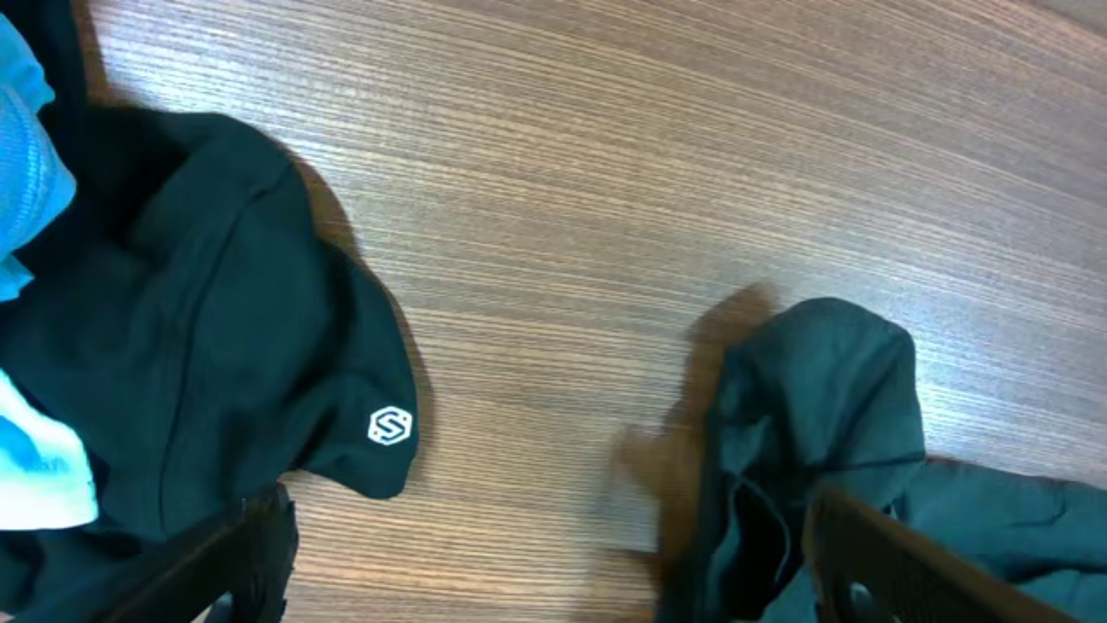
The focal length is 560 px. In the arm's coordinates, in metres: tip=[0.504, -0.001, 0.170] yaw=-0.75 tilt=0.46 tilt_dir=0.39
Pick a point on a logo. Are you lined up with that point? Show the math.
Logo: pixel (390, 423)
Spot straight below the gripper: (474, 368)
Error right in the image ~ -0.038 m
Error up in the image ~ -0.021 m
Image right, in the arm's axes = (cos(yaw), sin(yaw)) = (cos(-0.75), sin(-0.75)) = (0.732, -0.682)
Image up, in the arm's axes = (-sin(yaw), cos(yaw)) = (0.682, 0.732)
Move = error right * image right + error up * image up = -0.038 * (0.732, -0.682) + (-0.021) * (0.682, 0.732) = (-0.042, 0.011) m
Goal = tip + move = (0.504, -0.001) + (-0.042, 0.011) = (0.462, 0.010) m
Length of the move = sqrt((-0.042)**2 + 0.011**2) = 0.043 m
Lined up (within 0.02 m)? 0.043 >= 0.02, so no
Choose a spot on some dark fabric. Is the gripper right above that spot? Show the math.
Dark fabric: pixel (813, 417)
Spot straight below the gripper: (474, 368)
Error right in the image ~ 0.154 m
Error up in the image ~ -0.020 m
Image right, in the arm's axes = (cos(yaw), sin(yaw)) = (cos(-0.75), sin(-0.75)) = (0.732, -0.682)
Image up, in the arm's axes = (-sin(yaw), cos(yaw)) = (0.682, 0.732)
Move = error right * image right + error up * image up = 0.154 * (0.732, -0.682) + (-0.020) * (0.682, 0.732) = (0.099, -0.120) m
Goal = tip + move = (0.504, -0.001) + (0.099, -0.120) = (0.603, -0.121) m
Length of the move = sqrt(0.099**2 + (-0.120)**2) = 0.156 m
Lined up (within 0.02 m)? 0.156 >= 0.02, so no
